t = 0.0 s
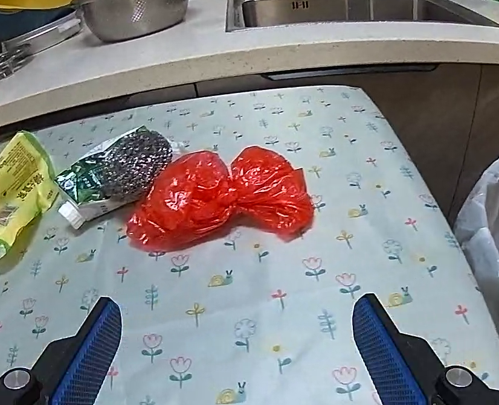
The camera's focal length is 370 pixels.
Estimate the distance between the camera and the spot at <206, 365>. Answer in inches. approximately 9.2in
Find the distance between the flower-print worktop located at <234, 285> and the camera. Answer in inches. approximately 11.2in
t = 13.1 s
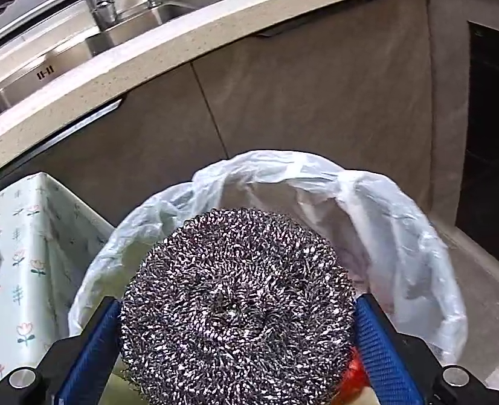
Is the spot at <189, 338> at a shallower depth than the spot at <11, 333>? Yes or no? yes
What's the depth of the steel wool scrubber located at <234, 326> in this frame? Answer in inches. approximately 4.1in
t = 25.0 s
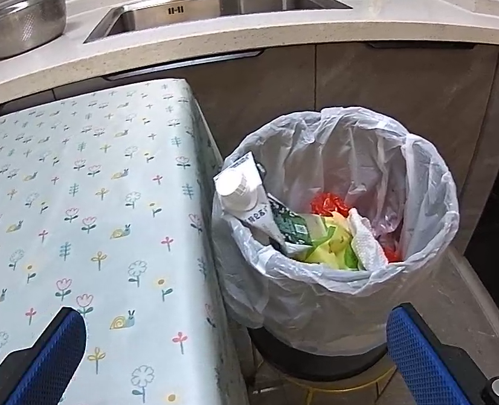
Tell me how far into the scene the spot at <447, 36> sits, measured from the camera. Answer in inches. approximately 26.4in
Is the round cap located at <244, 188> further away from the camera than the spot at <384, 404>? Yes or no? no
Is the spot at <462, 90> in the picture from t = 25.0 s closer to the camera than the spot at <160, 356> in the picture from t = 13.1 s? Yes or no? no
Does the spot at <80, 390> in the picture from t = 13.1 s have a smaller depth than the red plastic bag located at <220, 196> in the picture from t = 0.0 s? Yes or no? yes
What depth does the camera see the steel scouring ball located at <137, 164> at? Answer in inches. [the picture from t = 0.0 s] approximately 12.6in
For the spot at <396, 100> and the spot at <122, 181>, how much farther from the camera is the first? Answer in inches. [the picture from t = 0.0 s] approximately 10.6in
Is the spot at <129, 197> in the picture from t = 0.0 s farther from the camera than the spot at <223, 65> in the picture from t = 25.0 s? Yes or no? no
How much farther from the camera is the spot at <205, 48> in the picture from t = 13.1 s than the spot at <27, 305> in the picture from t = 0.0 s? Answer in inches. 7.8in
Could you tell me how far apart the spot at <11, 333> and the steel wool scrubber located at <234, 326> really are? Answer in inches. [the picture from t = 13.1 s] approximately 9.3in
